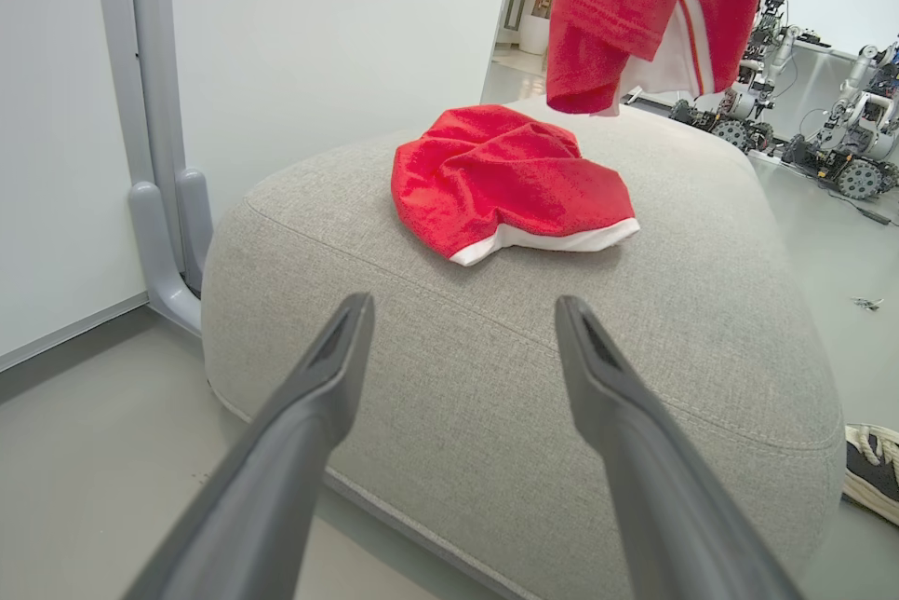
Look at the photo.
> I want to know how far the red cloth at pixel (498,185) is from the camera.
About 345 millimetres.
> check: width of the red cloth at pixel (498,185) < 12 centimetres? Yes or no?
No.
